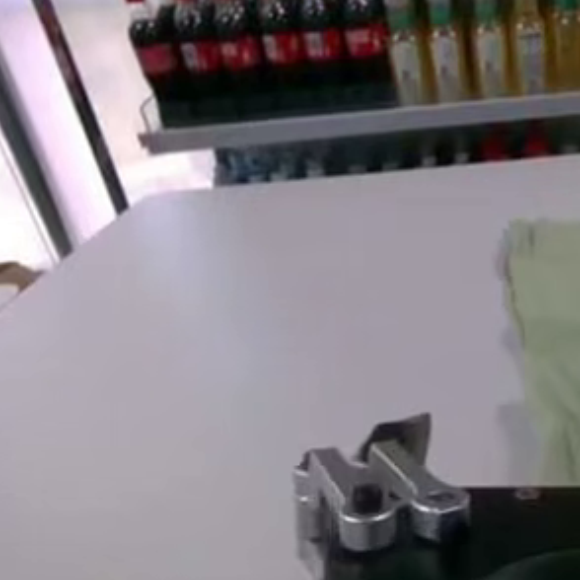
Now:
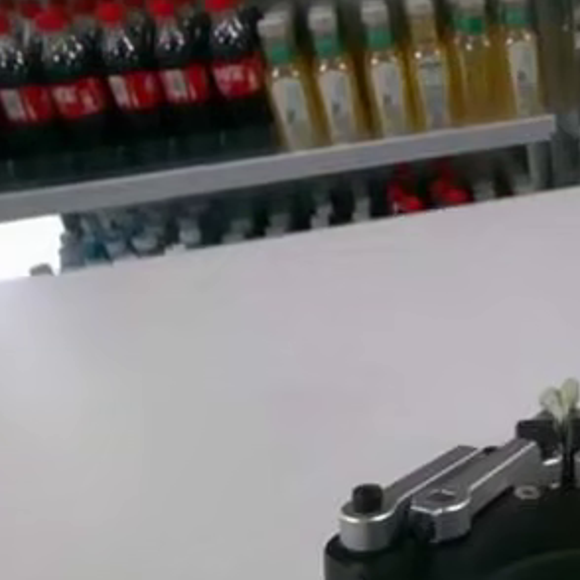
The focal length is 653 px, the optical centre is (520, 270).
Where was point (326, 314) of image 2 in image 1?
[417, 225]
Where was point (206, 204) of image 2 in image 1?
[331, 148]
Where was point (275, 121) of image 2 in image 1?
[392, 79]
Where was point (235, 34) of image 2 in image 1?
[365, 2]
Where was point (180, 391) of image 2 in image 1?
[314, 265]
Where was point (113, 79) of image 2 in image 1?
[266, 38]
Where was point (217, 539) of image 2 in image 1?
[335, 345]
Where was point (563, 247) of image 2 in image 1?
out of view
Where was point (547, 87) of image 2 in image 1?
out of view
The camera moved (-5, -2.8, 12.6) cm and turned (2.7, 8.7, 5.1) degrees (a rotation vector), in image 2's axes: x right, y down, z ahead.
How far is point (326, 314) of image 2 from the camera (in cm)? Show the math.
Match in image 1: (417, 225)
Lens distortion: small
With the camera's turn undone = (417, 225) rotated by (-2.7, -8.7, -5.1) degrees = (310, 269)
Disparity in y = 269 − 314 = -45 px
Pixels from centre = 269 − 270 = -1 px
Depth = (focal length × move down − pixels from centre × move ahead) ÷ disparity = (653 × (-2.8) − (-1) × 12.6) ÷ (-45) = (-1828.4 − (-12.6)) ÷ (-45) = -1815.8 ÷ (-45) = 40.4 cm
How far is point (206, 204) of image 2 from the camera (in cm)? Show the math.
Match in image 1: (331, 148)
Lens distortion: small
With the camera's turn undone = (331, 148) rotated by (-2.7, -8.7, -5.1) degrees = (210, 196)
Disparity in y = 196 − 204 = -8 px, too small to triangulate
Depth by eye ≈ 118.6 cm
